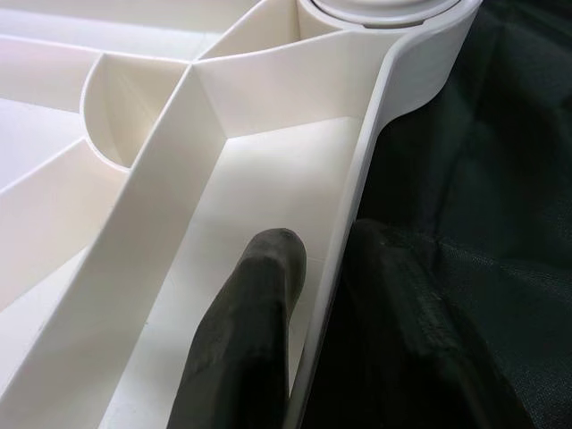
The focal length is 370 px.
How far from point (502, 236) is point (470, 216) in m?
0.010

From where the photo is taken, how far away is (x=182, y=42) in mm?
184

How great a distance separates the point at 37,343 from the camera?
0.290ft

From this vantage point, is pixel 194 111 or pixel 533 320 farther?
pixel 194 111

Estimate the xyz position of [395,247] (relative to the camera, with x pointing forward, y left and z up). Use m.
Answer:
(0.074, -0.022, -0.006)

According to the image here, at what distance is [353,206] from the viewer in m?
0.089

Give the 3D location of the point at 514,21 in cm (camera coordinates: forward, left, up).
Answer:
(14.9, -9.5, 8.1)

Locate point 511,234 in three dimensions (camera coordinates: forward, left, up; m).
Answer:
(0.105, -0.066, -0.006)

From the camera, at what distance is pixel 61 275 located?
13.6 cm

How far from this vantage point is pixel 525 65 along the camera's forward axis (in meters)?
0.137

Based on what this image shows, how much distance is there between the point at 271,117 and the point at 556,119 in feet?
0.334

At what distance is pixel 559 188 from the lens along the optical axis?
0.111m

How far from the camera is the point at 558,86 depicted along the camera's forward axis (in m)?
0.130

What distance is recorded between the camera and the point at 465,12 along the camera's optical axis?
4.29 inches

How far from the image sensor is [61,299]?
3.66 inches

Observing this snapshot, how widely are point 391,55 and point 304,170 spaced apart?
0.051 metres

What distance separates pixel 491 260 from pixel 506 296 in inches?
0.43

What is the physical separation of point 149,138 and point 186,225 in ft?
0.118

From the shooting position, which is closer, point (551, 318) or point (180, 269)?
point (551, 318)

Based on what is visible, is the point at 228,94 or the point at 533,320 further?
the point at 228,94
